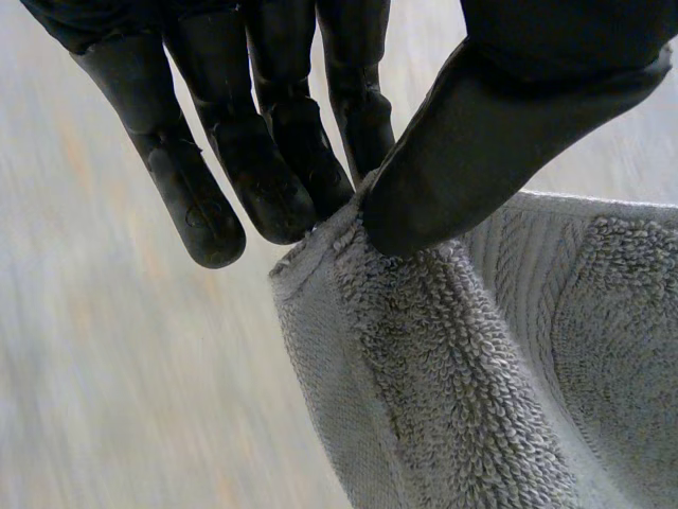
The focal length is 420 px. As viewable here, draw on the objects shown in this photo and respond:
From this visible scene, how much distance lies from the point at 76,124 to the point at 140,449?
0.390m

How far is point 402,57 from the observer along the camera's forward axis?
649 millimetres

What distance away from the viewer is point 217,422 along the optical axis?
1.633ft

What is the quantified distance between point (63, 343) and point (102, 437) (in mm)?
114

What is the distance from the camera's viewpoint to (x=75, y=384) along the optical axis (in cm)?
45.9

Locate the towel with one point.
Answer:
(466,371)

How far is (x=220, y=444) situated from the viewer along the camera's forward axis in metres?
0.496

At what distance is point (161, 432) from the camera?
0.478m

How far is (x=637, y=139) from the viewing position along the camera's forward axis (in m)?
0.784

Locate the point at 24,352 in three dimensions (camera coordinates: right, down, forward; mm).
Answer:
(-344, 103, 449)

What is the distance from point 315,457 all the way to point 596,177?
66.6cm

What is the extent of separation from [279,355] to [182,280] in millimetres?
152

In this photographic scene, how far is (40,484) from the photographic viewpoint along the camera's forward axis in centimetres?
43.7

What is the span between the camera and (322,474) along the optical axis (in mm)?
526

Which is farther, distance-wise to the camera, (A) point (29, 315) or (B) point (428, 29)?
(B) point (428, 29)

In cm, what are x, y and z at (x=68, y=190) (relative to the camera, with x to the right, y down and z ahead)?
(-31.9, -8.0, 48.4)

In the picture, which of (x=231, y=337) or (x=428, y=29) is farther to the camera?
(x=428, y=29)
